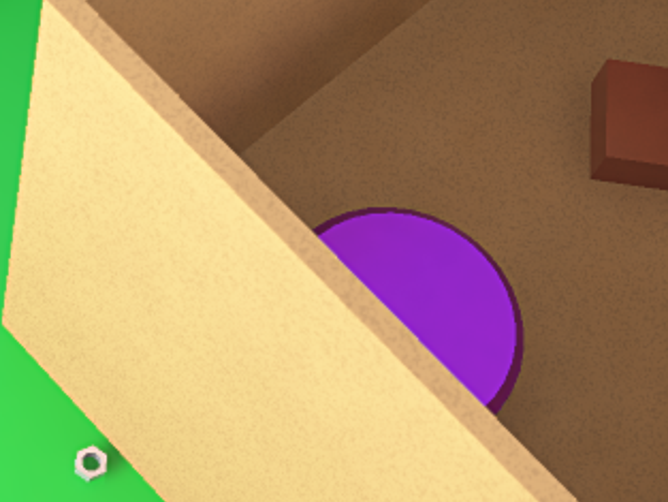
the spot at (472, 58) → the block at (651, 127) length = 0.07 metres.
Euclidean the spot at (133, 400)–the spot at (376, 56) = 0.18 metres.
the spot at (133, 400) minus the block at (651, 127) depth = -0.11 metres.
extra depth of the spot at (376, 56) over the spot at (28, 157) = 0.19 metres.
